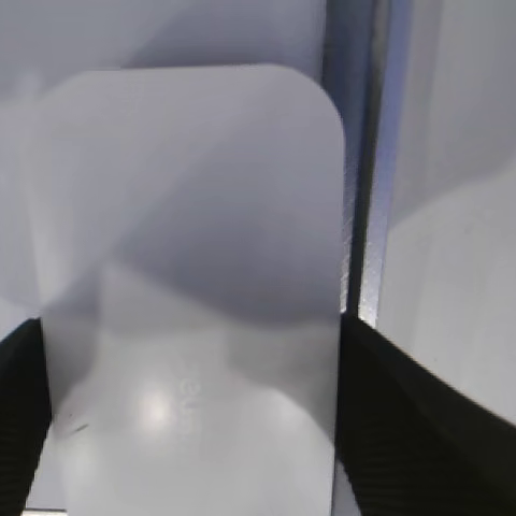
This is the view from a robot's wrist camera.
* **Camera frame vertical offset sign from the tool axis for the eraser at <190, 215>:** up
* **side offset from the gripper to the eraser at <190, 215>:** right: 0.1 cm
